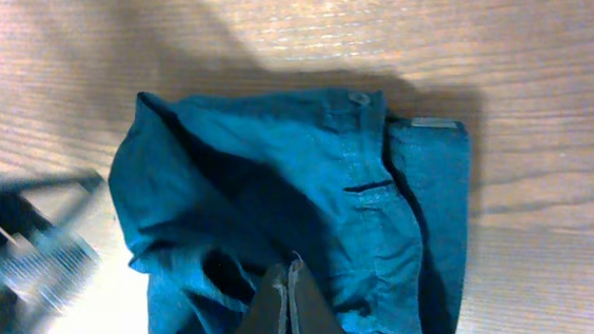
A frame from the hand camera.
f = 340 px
### The spot at pixel column 420, row 121: less than 30 centimetres from camera?
[1] Yes
[2] No
[1] Yes

### Which is the more distant of the spot at pixel column 231, row 193 and the spot at pixel column 204, row 242?
[1] the spot at pixel column 204, row 242
[2] the spot at pixel column 231, row 193
[2] the spot at pixel column 231, row 193

### From the camera, how far is the spot at pixel column 204, row 282?
[1] 51 centimetres
[2] 24 centimetres
[3] 35 centimetres
[2] 24 centimetres

### Let me know the depth of the spot at pixel column 507, row 91.
[1] 56 centimetres
[2] 25 centimetres
[3] 84 centimetres
[4] 38 centimetres
[2] 25 centimetres

### Check whether the distance from the camera to the spot at pixel column 163, row 164 is below 10 centimetres.
[1] No
[2] Yes
[1] No

### Report the depth value at the spot at pixel column 442, row 91.
[1] 13 centimetres
[2] 26 centimetres
[2] 26 centimetres

